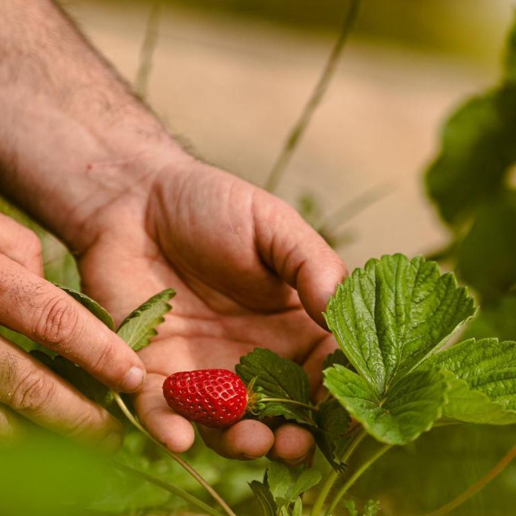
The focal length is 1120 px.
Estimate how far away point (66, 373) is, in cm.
45.6
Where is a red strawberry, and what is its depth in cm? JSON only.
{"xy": [207, 396], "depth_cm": 41.8}
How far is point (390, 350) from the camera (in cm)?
41.9
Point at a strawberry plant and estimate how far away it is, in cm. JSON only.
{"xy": [361, 389], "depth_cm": 39.9}
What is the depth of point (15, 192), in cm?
61.7
